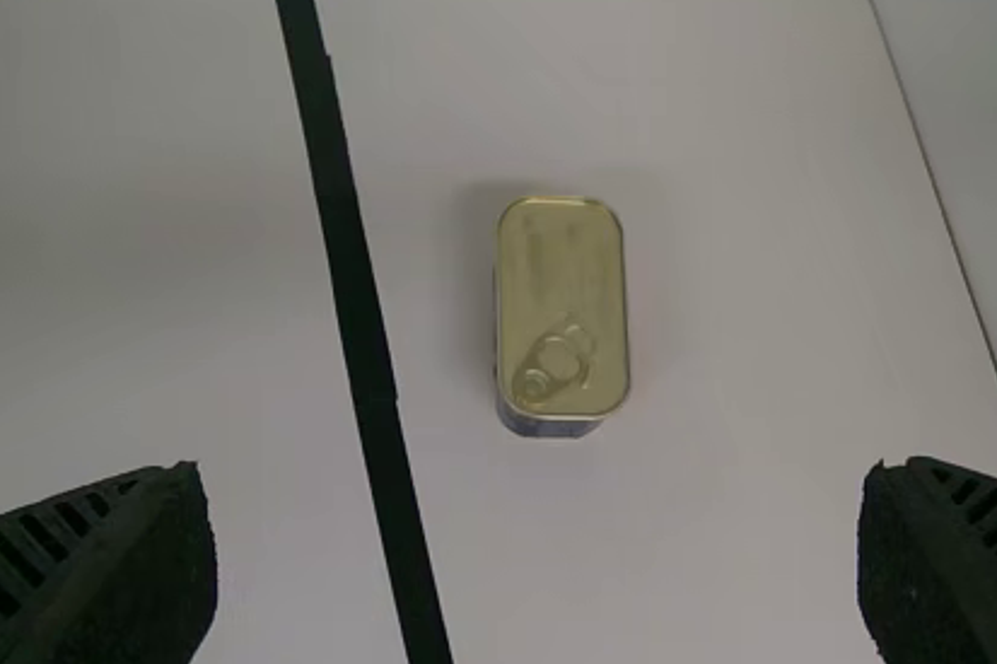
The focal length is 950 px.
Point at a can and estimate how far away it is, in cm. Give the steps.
Location: (563, 344)
Opposite edges: (496, 317), (626, 317)
Apparent span = 626 - 496 = 130 px
Physical span ≈ 5.6 cm
Distance = focal length * physical span / apparent span = 950 * 5.6 / 130 = 40.9 cm
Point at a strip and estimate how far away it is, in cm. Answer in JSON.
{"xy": [358, 312], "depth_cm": 43.4}
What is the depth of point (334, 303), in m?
0.433
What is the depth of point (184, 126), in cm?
44.1
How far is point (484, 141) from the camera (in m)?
0.469
